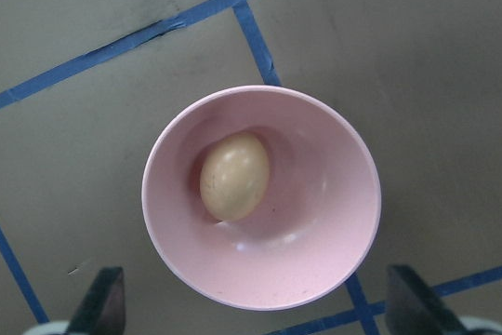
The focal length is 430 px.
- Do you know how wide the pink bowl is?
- Just about 13.5 centimeters.
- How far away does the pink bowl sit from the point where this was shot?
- Depth: 26.3 centimeters.
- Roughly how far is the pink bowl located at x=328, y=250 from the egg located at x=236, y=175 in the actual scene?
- Around 7.3 centimeters, point to point.
